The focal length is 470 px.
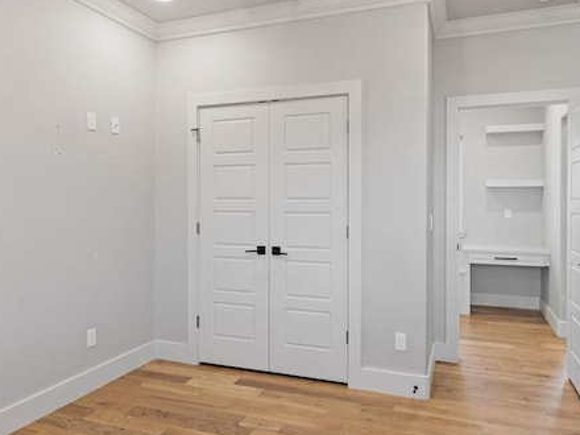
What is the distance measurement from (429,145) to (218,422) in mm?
2266

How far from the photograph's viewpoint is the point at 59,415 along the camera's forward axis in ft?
9.53

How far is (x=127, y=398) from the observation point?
10.4 ft

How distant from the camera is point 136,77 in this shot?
3.67m

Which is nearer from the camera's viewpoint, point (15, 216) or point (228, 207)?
point (15, 216)

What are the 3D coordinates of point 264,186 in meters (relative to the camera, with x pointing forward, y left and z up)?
(3.59, 0.20, 0.24)

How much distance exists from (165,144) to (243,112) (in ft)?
2.45

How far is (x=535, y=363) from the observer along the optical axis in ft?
12.9

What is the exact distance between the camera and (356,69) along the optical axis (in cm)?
334

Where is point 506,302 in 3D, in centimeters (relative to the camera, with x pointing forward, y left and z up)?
(593, -267, -104)

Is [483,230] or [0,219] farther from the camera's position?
[483,230]

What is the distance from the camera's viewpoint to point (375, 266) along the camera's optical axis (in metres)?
3.33

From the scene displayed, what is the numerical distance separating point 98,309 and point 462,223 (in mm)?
4561

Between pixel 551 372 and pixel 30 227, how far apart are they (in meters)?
3.86

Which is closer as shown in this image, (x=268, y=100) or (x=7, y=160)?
(x=7, y=160)

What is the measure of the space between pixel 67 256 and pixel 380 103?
2341mm

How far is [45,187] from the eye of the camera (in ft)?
9.40

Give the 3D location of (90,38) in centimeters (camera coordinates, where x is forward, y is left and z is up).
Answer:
(319, 138, 124)

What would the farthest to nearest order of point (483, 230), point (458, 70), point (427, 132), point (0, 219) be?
point (483, 230)
point (458, 70)
point (427, 132)
point (0, 219)

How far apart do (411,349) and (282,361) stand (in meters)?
0.97

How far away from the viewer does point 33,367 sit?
283cm

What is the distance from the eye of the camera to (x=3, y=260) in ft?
8.54

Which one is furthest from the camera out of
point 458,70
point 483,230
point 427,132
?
point 483,230
